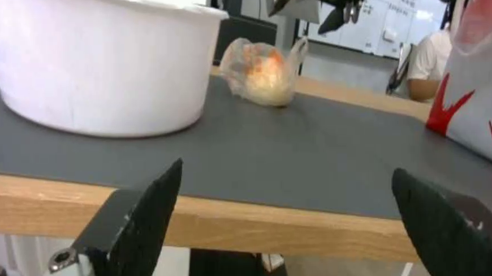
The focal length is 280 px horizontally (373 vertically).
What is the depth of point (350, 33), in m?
2.82
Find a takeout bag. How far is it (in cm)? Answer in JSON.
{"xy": [491, 85], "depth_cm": 42.1}
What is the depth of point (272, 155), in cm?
28.9
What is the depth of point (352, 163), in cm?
31.8
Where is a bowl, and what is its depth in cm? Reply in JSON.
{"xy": [100, 58], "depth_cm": 20.6}
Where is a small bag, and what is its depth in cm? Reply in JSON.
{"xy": [262, 77], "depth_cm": 41.4}
